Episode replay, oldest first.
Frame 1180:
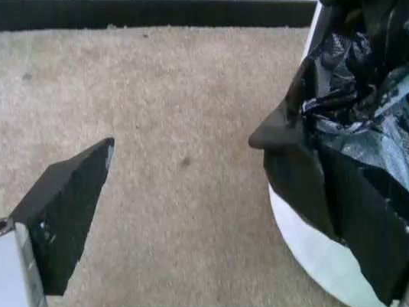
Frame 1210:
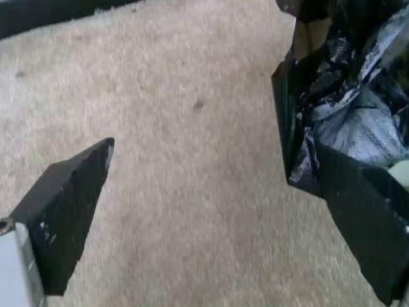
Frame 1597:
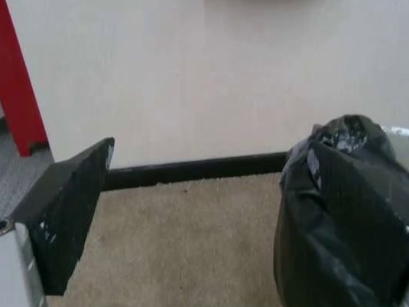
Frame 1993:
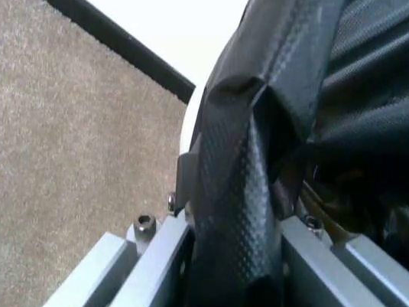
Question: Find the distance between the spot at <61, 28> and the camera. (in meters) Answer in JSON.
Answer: {"value_m": 0.447}

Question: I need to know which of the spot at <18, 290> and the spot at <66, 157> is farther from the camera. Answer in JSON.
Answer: {"value": "spot at <66, 157>"}

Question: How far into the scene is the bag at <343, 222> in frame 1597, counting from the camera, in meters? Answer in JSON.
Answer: {"value_m": 0.103}

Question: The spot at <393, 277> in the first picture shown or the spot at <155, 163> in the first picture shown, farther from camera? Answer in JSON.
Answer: {"value": "spot at <155, 163> in the first picture shown"}

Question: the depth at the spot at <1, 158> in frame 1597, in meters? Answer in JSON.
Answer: {"value_m": 0.758}

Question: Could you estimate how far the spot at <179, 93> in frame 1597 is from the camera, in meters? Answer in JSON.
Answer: {"value_m": 0.593}

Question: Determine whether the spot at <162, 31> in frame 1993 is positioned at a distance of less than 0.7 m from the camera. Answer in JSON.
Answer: {"value": true}

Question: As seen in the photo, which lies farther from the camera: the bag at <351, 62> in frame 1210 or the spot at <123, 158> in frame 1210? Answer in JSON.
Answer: {"value": "spot at <123, 158> in frame 1210"}

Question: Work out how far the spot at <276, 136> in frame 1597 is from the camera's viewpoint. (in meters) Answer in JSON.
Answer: {"value_m": 0.704}

